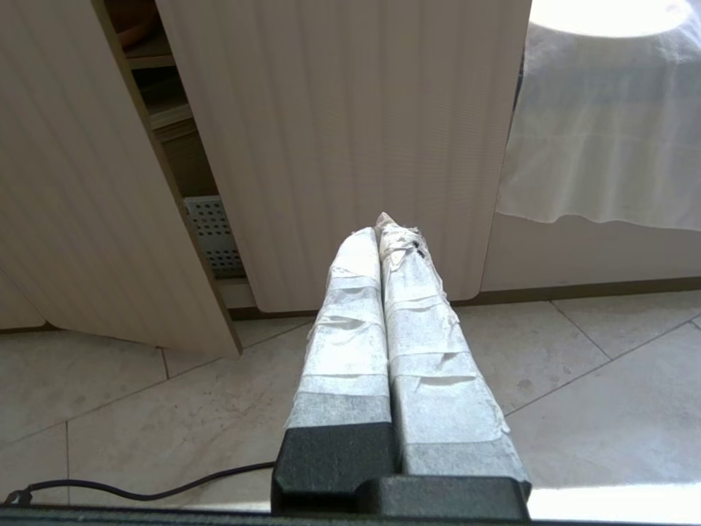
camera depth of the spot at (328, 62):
551 millimetres
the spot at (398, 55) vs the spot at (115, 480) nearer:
The spot at (398, 55)
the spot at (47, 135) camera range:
602 millimetres
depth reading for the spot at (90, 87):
558 millimetres
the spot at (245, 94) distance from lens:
574 millimetres
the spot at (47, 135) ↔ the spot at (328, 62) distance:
383 millimetres
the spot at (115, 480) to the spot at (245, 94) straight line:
620 millimetres
